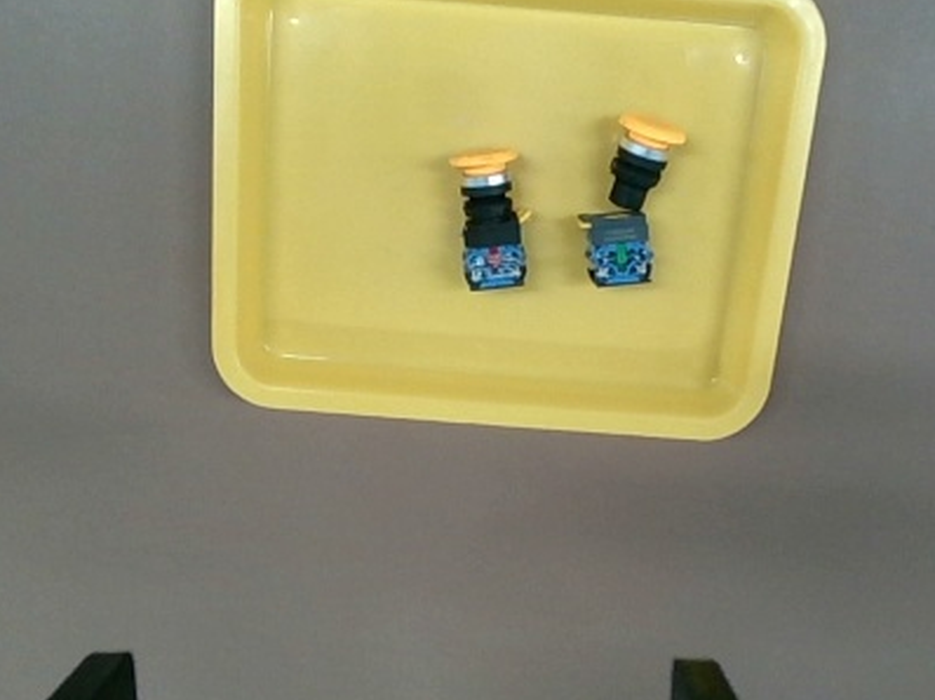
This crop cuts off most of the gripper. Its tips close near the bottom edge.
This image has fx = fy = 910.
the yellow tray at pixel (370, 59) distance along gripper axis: 38.2cm
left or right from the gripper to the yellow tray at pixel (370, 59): left
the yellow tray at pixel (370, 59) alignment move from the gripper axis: left: 4.5cm / up: 18.4cm
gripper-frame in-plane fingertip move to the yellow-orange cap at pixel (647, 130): right: 11.0cm / up: 14.1cm
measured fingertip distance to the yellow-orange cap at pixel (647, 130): 39.7cm
